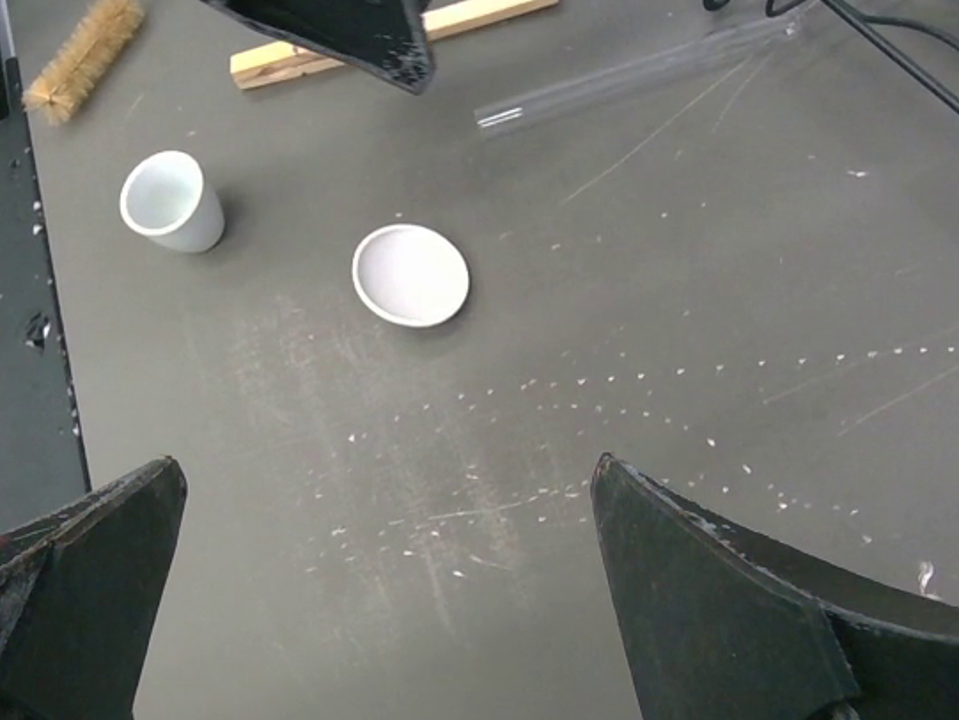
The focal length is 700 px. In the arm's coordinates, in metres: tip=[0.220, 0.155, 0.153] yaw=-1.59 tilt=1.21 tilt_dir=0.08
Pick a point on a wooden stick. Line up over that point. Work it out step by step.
Wooden stick: pixel (275, 61)
Where the gripper would land: (479, 547)
Offset right in the picture: about -0.099 m
Offset up in the picture: about 0.253 m
Picture right, in the arm's axes = (cos(yaw), sin(yaw)) = (cos(-1.59), sin(-1.59)) = (-0.019, -1.000)
Picture up, in the arm's axes = (-sin(yaw), cos(yaw)) = (1.000, -0.019)
Move = offset right * picture right + offset up * picture up = -0.099 * (-0.019, -1.000) + 0.253 * (1.000, -0.019) = (0.255, 0.094) m
Target = tip + move = (0.220, 0.155) + (0.255, 0.094) = (0.475, 0.249) m
Distance to move = sqrt(0.255^2 + 0.094^2) = 0.272 m
Lined up before the move (within 0.02 m)? 0.272 >= 0.02, so no
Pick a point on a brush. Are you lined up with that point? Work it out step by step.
Brush: pixel (71, 77)
Where the gripper would land: (479, 547)
Offset right in the picture: about -0.233 m
Offset up in the picture: about 0.276 m
Picture right, in the arm's axes = (cos(yaw), sin(yaw)) = (cos(-1.59), sin(-1.59)) = (-0.019, -1.000)
Picture up, in the arm's axes = (-sin(yaw), cos(yaw)) = (1.000, -0.019)
Move = offset right * picture right + offset up * picture up = -0.233 * (-0.019, -1.000) + 0.276 * (1.000, -0.019) = (0.280, 0.228) m
Target = tip + move = (0.220, 0.155) + (0.280, 0.228) = (0.500, 0.383) m
Distance to move = sqrt(0.280^2 + 0.228^2) = 0.361 m
Lined up (within 0.02 m)? 0.361 >= 0.02, so no
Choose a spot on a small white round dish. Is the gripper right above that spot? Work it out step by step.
Small white round dish: pixel (410, 272)
Where the gripper would land: (479, 547)
Offset right in the picture: about -0.026 m
Offset up in the picture: about 0.122 m
Picture right, in the arm's axes = (cos(yaw), sin(yaw)) = (cos(-1.59), sin(-1.59)) = (-0.019, -1.000)
Picture up, in the arm's axes = (-sin(yaw), cos(yaw)) = (1.000, -0.019)
Move = offset right * picture right + offset up * picture up = -0.026 * (-0.019, -1.000) + 0.122 * (1.000, -0.019) = (0.122, 0.024) m
Target = tip + move = (0.220, 0.155) + (0.122, 0.024) = (0.342, 0.179) m
Distance to move = sqrt(0.122^2 + 0.024^2) = 0.124 m
Lined up (within 0.02 m)? 0.124 >= 0.02, so no
